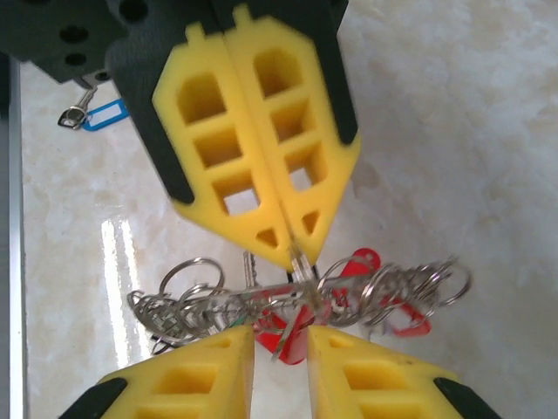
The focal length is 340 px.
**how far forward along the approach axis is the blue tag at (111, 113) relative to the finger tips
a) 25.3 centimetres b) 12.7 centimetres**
a)

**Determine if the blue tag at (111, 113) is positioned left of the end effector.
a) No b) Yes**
b)

